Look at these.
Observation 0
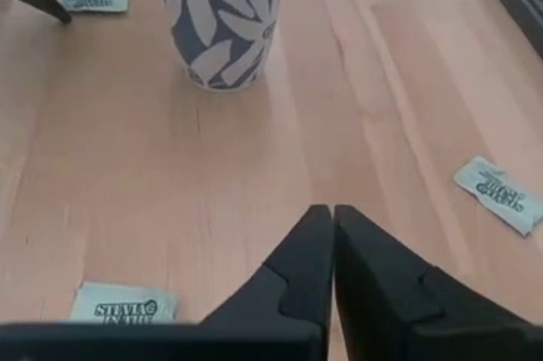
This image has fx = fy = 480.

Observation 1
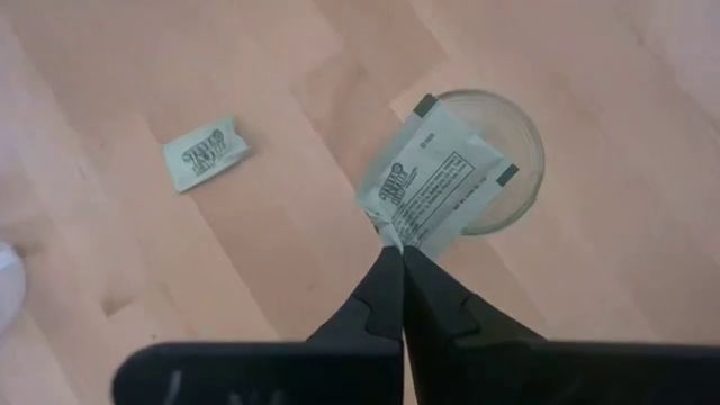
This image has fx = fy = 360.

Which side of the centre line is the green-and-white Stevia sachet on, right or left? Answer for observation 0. right
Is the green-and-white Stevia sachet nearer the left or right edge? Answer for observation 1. left
